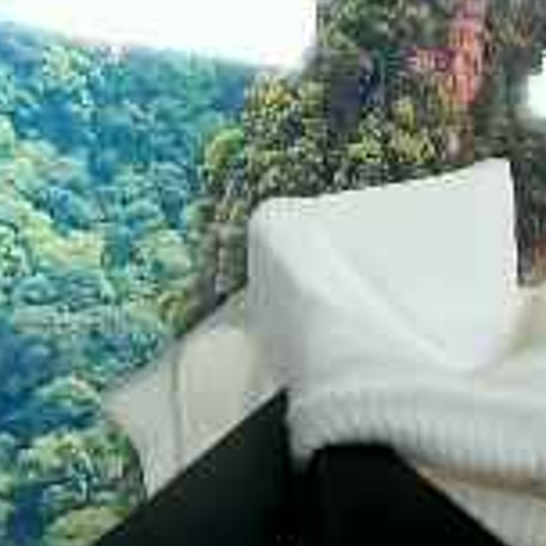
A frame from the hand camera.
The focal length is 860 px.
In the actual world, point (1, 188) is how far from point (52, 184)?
around 0.8 inches
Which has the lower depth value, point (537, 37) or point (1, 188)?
point (1, 188)
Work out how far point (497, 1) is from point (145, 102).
around 7.7 inches
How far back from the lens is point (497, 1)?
around 17.3 inches
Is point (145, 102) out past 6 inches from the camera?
yes
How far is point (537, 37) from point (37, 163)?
around 10.6 inches
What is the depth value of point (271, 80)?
around 15.2 inches
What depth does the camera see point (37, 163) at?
around 13.4 inches
